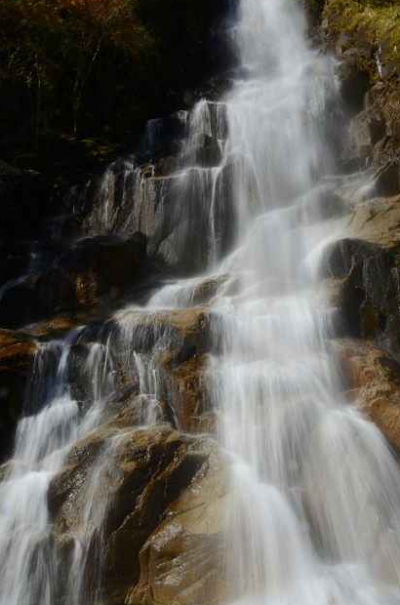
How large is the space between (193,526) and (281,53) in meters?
22.3

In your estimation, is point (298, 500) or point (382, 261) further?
point (382, 261)

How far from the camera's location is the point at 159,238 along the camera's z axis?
14250 millimetres

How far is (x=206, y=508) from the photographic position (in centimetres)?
666

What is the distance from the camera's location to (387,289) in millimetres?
9437

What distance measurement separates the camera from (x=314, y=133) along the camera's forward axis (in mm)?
16226

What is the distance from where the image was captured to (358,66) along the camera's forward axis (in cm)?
1752

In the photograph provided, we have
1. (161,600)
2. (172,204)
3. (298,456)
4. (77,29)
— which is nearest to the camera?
(161,600)

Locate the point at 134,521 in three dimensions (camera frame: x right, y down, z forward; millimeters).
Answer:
(-833, 2766, 6634)

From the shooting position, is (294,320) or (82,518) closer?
(82,518)

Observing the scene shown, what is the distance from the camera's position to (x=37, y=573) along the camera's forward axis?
628 centimetres

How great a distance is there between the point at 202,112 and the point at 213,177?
4876 millimetres

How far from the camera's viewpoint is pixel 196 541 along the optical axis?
6.35m

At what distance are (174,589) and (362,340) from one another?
16.9 ft

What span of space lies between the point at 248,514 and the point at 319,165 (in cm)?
1130

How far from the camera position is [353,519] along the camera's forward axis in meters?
6.64

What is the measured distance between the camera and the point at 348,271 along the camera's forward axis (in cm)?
994

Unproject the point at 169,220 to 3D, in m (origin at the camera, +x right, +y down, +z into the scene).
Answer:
(-0.83, -2.21, 14.36)

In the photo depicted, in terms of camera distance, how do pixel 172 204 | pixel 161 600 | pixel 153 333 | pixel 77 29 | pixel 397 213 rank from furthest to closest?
pixel 77 29 > pixel 172 204 > pixel 397 213 > pixel 153 333 > pixel 161 600

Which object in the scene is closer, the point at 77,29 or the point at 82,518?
the point at 82,518

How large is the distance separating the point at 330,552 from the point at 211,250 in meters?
8.66

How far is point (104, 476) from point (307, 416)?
299cm

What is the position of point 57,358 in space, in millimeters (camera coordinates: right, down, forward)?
(-2488, 982, 9180)
